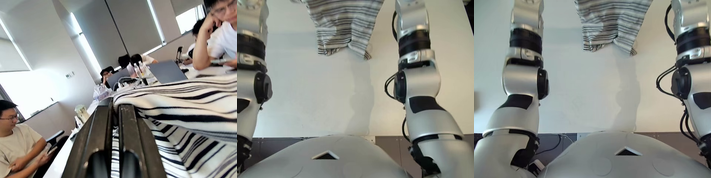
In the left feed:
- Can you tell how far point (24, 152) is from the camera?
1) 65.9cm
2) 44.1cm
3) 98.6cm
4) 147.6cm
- 3
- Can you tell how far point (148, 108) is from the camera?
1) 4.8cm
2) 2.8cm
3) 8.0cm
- 3
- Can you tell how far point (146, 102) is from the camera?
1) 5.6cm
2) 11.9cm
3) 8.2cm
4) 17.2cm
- 3
